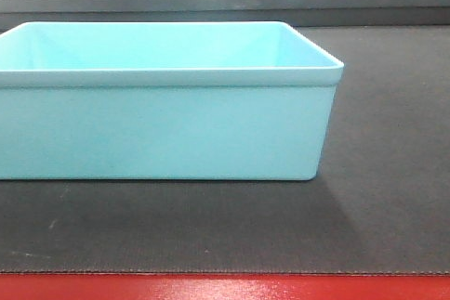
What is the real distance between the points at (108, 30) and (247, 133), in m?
0.28
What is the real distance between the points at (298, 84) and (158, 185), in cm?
14.1
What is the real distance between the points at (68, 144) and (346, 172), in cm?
24.7
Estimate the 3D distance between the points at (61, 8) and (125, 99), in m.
0.84
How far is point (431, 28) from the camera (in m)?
1.06
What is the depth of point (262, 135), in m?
0.37
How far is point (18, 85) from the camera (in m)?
0.36
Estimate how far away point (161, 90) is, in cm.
36.0
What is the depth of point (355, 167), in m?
0.41
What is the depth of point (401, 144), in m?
0.46
